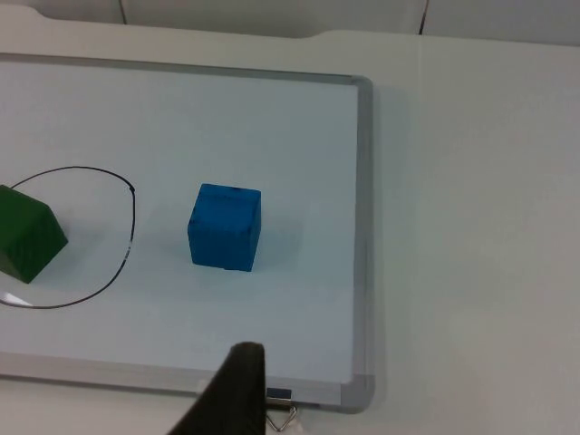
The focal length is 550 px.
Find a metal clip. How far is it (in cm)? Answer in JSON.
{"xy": [283, 417], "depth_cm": 38.1}
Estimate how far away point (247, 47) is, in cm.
67.5
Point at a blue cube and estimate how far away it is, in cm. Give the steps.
Location: (225, 228)
Opposite edges: (219, 267), (229, 187)
Apparent size = √((229 - 219)² + (267 - 187)²) = 81 px
Actual size ≈ 6.7 cm
Distance = focal length · actual size / apparent size = 550 · 6.7 / 81 = 45.5 cm
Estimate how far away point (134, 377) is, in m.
0.40
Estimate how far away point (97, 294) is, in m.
0.44
